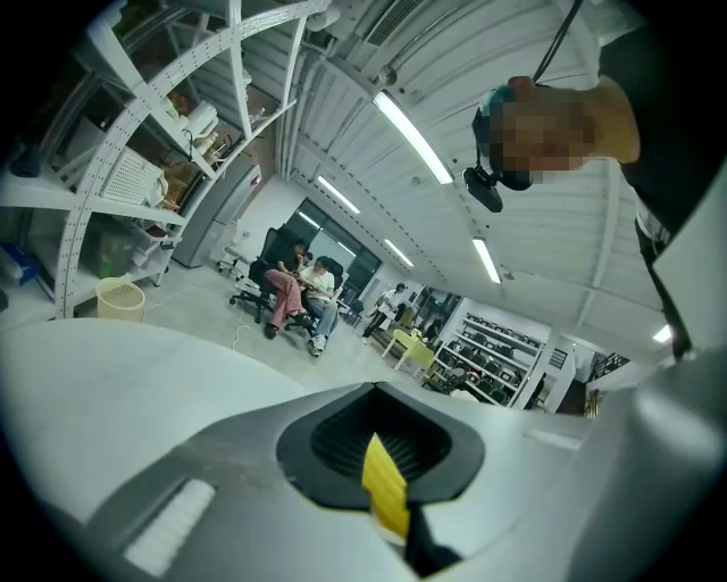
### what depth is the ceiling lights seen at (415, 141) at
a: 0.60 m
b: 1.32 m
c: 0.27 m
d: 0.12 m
b

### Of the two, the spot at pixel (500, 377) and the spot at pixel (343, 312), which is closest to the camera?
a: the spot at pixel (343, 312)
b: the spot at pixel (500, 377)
b

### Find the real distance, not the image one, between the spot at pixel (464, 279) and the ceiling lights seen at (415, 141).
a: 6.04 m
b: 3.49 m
b

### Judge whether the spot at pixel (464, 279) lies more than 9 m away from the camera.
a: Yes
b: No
b

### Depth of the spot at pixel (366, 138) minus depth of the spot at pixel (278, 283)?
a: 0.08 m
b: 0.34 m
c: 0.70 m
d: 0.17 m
b

